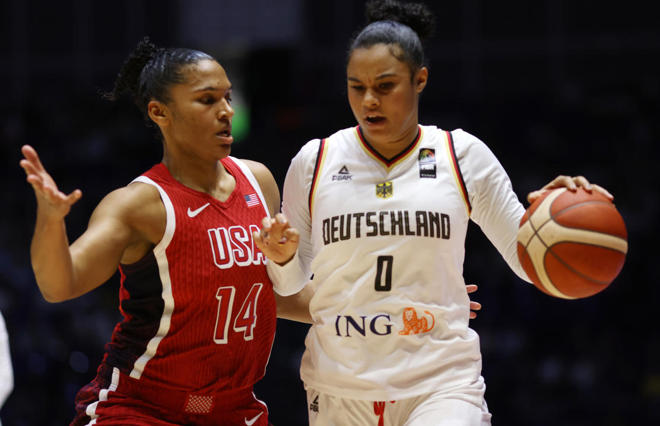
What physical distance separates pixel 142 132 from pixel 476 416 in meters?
17.0

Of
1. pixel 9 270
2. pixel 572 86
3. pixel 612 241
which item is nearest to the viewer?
pixel 612 241

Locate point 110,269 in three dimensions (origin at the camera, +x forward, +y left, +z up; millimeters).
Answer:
(5900, 753, -193)

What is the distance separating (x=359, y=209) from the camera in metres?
6.30

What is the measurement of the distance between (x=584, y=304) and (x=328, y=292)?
1323 cm

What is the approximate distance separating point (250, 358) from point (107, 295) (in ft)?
45.1

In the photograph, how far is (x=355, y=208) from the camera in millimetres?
6317

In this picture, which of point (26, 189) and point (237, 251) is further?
point (26, 189)

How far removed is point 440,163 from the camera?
6.43 metres

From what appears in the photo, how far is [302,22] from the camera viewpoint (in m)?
26.3

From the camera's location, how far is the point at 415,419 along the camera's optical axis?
6016 mm

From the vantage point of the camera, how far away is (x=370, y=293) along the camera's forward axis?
6176mm

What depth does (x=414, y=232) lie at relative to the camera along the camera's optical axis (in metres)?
6.17

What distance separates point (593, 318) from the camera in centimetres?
1902

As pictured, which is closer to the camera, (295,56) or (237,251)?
(237,251)

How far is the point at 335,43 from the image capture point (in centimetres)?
2641

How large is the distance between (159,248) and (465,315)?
1.18 meters

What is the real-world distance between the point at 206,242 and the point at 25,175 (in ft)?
53.0

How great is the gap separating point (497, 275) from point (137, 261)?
1396 cm

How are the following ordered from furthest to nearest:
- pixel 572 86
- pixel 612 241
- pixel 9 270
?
pixel 572 86 → pixel 9 270 → pixel 612 241

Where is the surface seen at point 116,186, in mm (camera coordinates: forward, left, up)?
(21634, 2694, 333)

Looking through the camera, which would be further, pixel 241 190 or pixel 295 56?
pixel 295 56

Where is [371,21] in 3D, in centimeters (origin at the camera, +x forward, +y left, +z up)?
(685, -16, 76)
